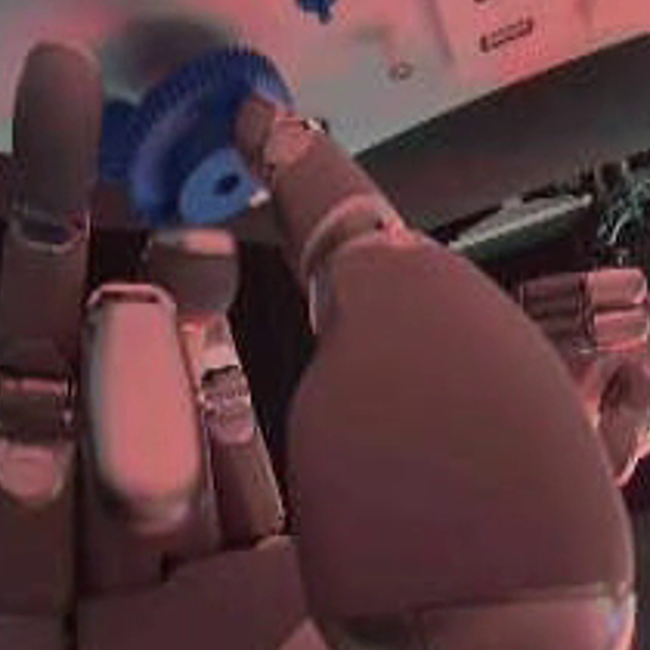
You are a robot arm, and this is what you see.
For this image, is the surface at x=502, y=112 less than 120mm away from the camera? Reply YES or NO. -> NO.
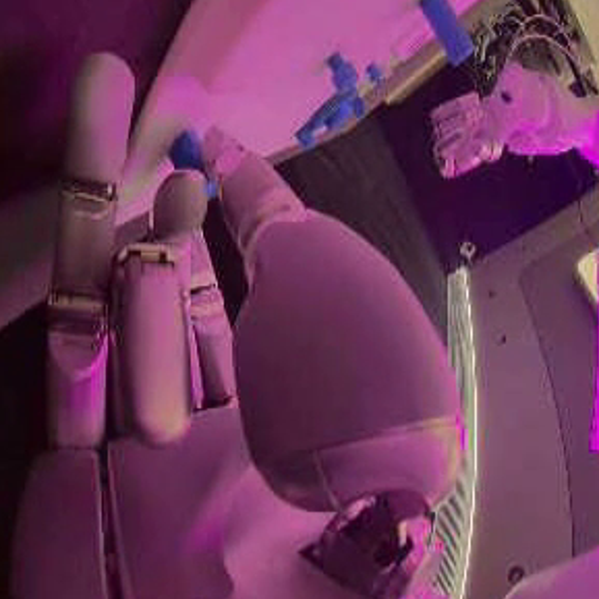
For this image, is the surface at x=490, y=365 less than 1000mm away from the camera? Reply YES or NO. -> NO.
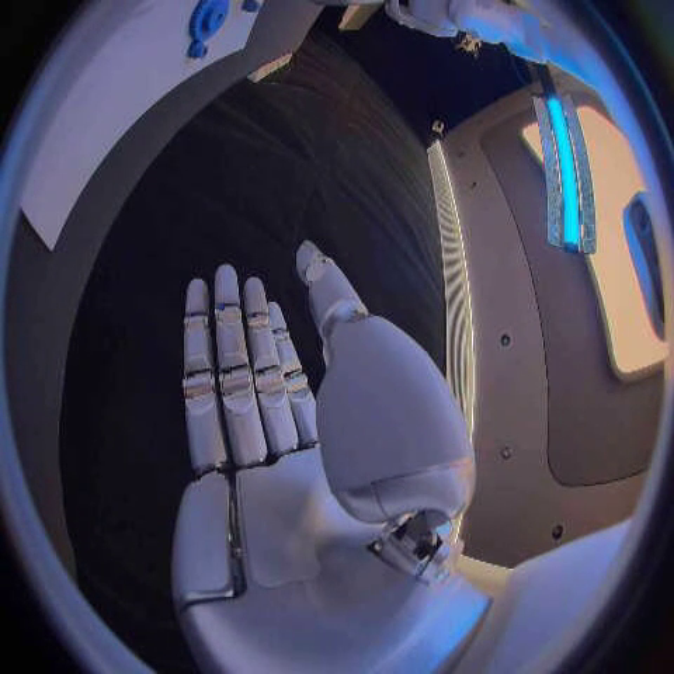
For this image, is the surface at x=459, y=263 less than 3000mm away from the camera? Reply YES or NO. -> YES.
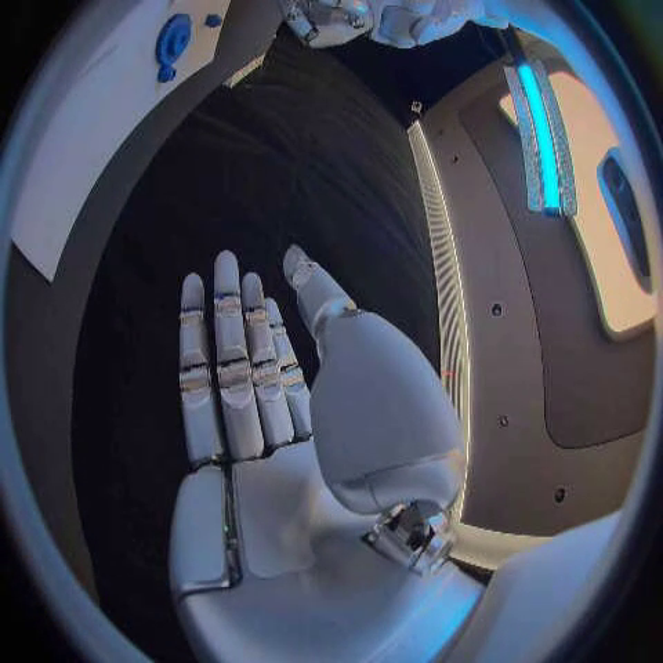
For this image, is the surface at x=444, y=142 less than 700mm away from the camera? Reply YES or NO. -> NO.
